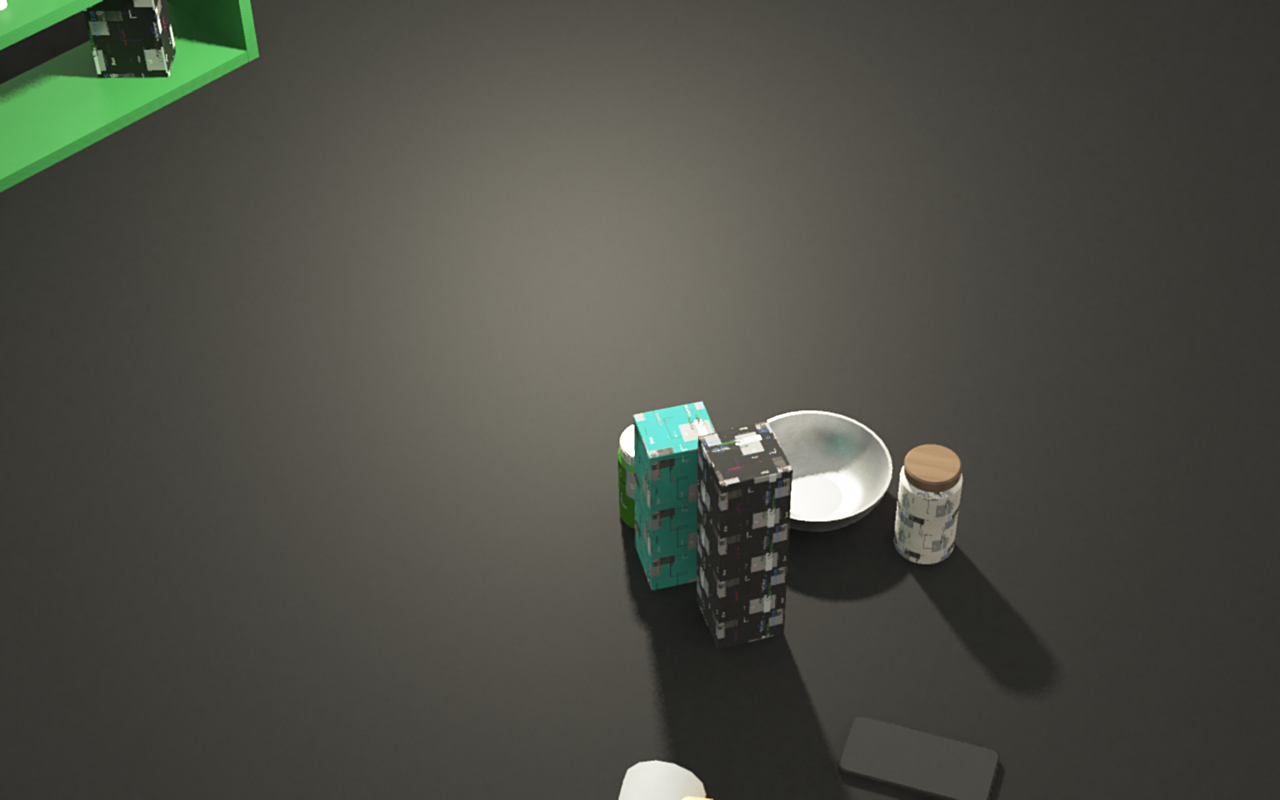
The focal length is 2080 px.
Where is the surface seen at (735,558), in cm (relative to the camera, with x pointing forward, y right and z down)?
(199.2, 9.1, 15.2)

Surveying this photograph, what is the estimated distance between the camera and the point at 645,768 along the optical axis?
5.026ft

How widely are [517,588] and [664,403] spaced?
315mm

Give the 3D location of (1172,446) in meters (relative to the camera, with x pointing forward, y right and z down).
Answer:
(2.280, 0.583, 0.051)

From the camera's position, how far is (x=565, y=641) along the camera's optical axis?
208.8cm

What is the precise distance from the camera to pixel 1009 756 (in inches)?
77.90

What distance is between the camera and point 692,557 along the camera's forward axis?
2.118 metres

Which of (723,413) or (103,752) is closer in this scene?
(103,752)

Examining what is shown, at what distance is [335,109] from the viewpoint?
2760 mm

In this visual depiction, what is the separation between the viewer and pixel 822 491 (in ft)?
7.319

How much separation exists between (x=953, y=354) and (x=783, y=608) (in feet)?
1.547

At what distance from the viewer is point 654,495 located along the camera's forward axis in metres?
2.041

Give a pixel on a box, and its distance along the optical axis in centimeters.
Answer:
[742, 533], 197.1 centimeters

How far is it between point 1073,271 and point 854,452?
43.8 cm

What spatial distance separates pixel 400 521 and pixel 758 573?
0.419m

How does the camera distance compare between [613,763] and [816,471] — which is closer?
[613,763]

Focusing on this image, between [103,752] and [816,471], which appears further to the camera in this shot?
[816,471]

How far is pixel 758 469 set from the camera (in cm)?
193.4
